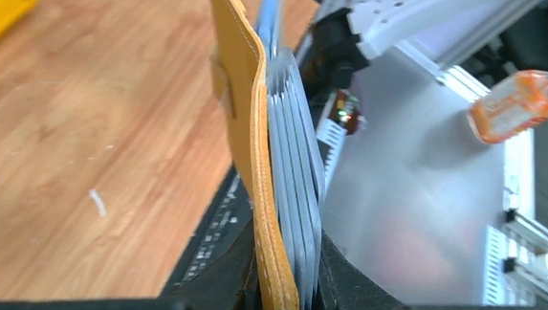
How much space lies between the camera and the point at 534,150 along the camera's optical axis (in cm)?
257.5

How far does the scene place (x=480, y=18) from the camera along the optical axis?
0.80 metres

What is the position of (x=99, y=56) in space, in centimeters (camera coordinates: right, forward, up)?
(-22.5, 55.2, 12.6)

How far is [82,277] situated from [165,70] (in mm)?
295

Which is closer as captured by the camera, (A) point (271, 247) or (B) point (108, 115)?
(A) point (271, 247)

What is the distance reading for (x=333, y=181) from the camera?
2.077ft

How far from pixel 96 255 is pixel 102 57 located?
260 mm

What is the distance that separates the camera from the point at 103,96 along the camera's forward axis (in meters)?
0.53

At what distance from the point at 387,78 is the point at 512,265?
1.353ft

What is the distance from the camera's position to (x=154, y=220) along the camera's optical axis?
490 mm

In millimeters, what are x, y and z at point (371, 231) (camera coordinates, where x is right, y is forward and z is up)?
(150, 623, -117)

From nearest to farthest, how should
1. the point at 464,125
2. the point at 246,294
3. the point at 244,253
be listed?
the point at 246,294
the point at 244,253
the point at 464,125

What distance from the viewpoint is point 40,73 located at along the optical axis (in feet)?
1.67

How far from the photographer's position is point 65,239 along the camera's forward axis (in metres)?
0.44

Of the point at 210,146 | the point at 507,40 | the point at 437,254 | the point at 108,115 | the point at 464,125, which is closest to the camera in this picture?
the point at 108,115

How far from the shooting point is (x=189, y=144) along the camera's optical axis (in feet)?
1.82

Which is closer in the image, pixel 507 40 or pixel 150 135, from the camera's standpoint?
pixel 150 135

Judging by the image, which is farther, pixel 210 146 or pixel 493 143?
pixel 493 143

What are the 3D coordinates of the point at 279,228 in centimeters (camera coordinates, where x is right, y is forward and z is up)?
(0.1, 9.7, -1.7)

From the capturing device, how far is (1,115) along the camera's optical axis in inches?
18.45

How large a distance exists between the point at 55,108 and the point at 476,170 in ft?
2.41

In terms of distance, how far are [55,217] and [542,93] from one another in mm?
801

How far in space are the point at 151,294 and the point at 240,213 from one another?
14.9 cm
